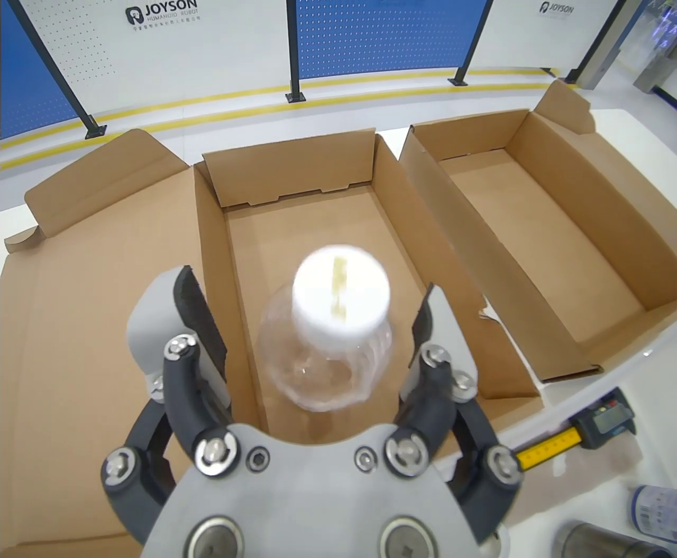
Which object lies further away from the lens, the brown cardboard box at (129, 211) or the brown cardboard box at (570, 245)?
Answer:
The brown cardboard box at (570, 245).
